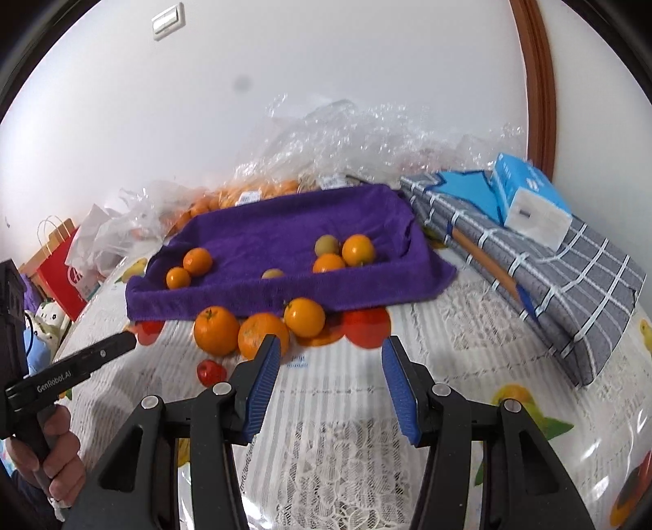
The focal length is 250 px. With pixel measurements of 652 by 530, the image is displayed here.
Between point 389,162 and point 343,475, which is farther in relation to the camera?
point 389,162

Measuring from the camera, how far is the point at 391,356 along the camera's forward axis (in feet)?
0.34

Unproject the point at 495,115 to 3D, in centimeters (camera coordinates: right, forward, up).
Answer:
(36.4, 37.8, 35.7)

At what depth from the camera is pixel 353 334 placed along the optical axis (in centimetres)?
20.3

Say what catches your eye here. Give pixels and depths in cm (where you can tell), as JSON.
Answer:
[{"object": "purple towel", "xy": [285, 228], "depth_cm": 35.7}, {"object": "fruit-printed lace tablecloth", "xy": [338, 440]}, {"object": "small red fruit", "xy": [211, 371], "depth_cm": 16.8}]

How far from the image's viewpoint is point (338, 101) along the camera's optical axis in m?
0.41

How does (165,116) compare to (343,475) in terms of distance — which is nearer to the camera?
(343,475)

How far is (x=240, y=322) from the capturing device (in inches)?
8.90

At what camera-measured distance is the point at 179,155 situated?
1.533 feet

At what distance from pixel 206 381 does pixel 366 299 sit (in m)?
0.15

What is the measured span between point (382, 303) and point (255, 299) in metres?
0.11

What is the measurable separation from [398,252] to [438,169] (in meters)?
0.24

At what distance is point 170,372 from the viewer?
190 mm

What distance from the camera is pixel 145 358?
0.20 m

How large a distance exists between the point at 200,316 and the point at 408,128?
0.46 metres

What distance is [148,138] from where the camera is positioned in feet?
1.41

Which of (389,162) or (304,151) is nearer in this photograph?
(389,162)

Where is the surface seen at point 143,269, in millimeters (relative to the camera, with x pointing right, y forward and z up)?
(-333, 354, 14)
